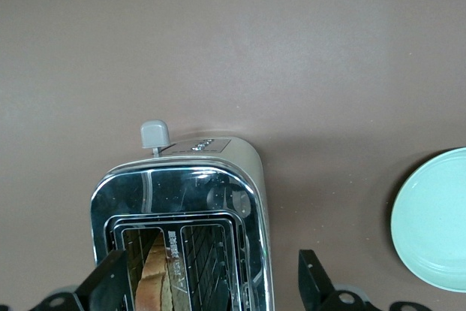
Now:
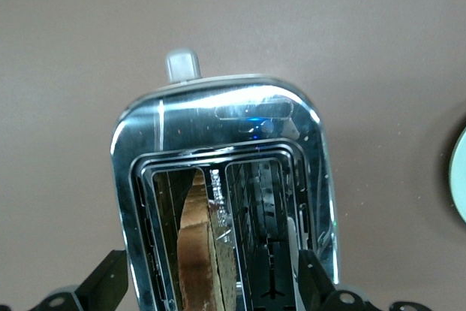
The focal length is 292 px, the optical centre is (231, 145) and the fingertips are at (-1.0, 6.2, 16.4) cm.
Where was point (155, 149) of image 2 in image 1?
[125, 212]
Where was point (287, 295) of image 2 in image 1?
out of view
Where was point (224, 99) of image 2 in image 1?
[180, 177]
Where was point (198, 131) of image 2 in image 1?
[159, 201]
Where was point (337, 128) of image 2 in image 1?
[296, 175]
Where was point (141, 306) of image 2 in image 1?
out of view
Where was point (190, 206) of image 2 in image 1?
[153, 257]
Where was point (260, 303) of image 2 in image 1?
out of view
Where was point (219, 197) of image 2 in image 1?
[175, 252]
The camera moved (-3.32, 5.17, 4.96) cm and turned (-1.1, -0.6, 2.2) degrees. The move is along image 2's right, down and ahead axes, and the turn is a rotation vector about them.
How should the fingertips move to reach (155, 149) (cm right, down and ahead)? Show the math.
In image 1: (125, 212)
Lens distortion: small
With the camera's turn undone = (125, 212) rotated by (1.1, 0.6, -2.2) degrees = (131, 210)
Disparity in y = 210 − 149 = 61 px
Pixels from centre = 210 − 145 = 65 px
Depth = (focal length × move down − pixels from centre × move ahead) ÷ disparity = (292 × 5.17 − 65 × 4.96) ÷ 61 = (1509.64 − 322.4) ÷ 61 = 1187.24 ÷ 61 = 19.5 cm
Right of the camera = (x − centre x) × depth ÷ focal length = (155 − 231) × 19.5 ÷ 292 = -5.1 cm
Down from the camera = (y − centre y) × depth ÷ focal length = (149 − 145) × 19.5 ÷ 292 = 0.3 cm
Offset = (right, down, depth) − fingertips = (-5.1, 0.3, 19.5) − (-1.0, 6.2, 16.4) = (-4.1, -5.9, 3.1) cm
Would closing now pinch that exact spot? no
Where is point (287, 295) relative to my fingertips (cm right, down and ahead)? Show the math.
In image 1: out of view, so can't triangulate
Estimated depth ≈ 22.1 cm
Right of the camera = (x − centre x) × depth ÷ focal length = (287 − 231) × 22.1 ÷ 292 = 4.2 cm
Down from the camera = (y − centre y) × depth ÷ focal length = (295 − 145) × 22.1 ÷ 292 = 11.4 cm
Offset = (right, down, depth) − fingertips = (4.2, 11.4, 22.1) − (-1.0, 6.2, 16.4) = (5.2, 5.2, 5.7) cm
Would closing now pinch that exact spot? no
